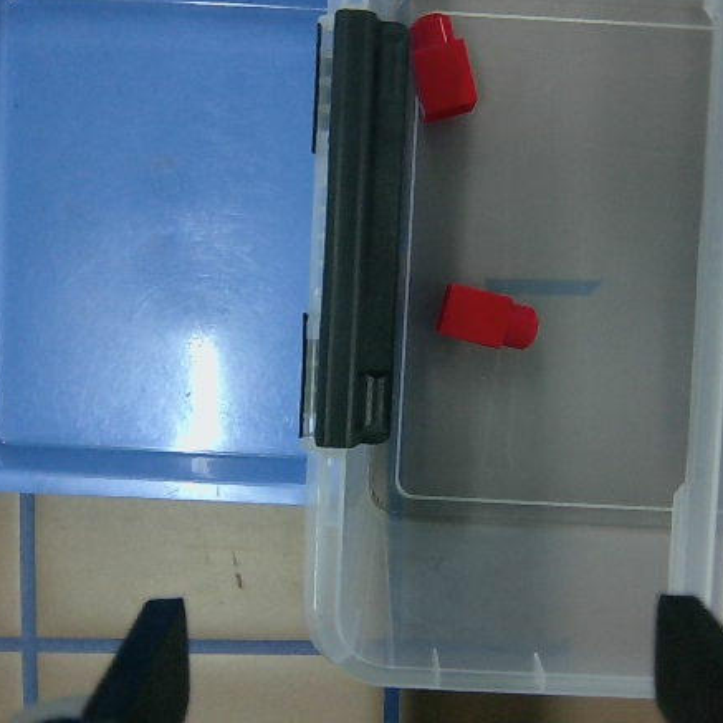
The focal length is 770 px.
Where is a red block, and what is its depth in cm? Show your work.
Position in the image: (478, 316)
Edges: (443, 307), (536, 331)
Size in the image = sqrt((536 - 443)^2 + (331 - 307)^2) = 96 px
Real size: about 6.0 cm
Depth = focal length * real size / size in the image = 770 * 6.0 / 96 = 48.1 cm
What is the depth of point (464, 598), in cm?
49.9
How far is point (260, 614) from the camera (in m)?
0.503
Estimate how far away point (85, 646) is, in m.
0.505
